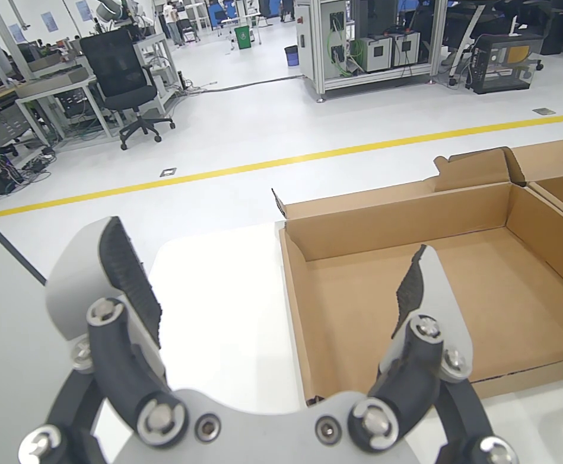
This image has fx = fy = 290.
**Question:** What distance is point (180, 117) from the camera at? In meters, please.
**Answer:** 3.25

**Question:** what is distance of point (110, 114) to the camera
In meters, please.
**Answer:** 3.20

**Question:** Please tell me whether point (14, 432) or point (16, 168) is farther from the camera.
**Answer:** point (16, 168)

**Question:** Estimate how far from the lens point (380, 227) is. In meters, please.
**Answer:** 0.40

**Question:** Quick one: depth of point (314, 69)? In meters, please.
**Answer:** 2.76

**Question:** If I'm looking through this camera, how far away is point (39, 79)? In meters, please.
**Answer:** 2.95

